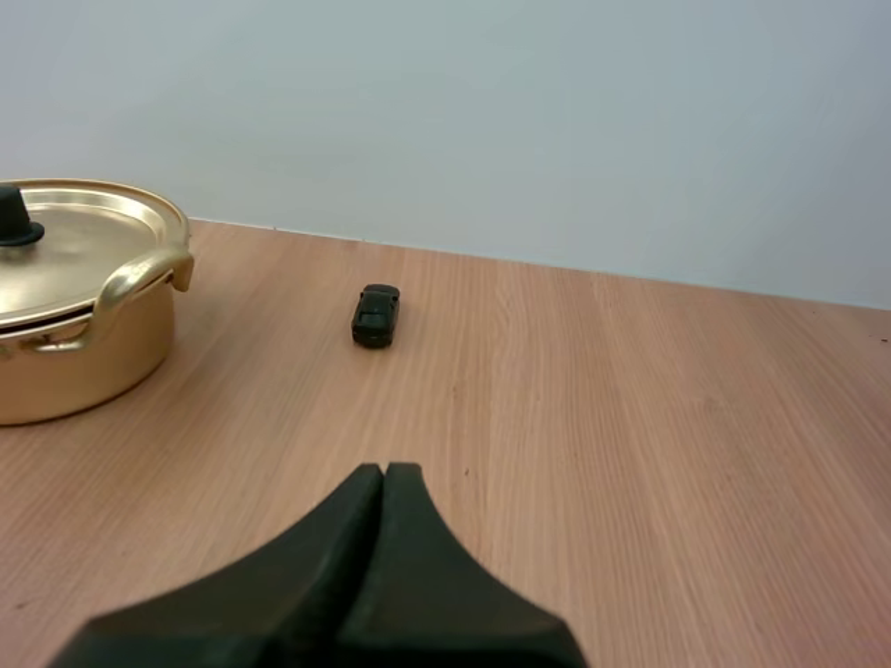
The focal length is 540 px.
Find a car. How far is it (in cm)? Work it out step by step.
Location: (373, 313)
Endpoints: (355, 312), (396, 320)
Size in pixels = √((396 - 355)² + (320 - 312)²) = 42 px
Actual size ≈ 2.7 cm
Distance = focal length × actual size / size in pixels = 540 × 2.7 / 42 = 34.7 cm
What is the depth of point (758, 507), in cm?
28.3
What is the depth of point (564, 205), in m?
0.454
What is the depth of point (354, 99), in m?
0.418
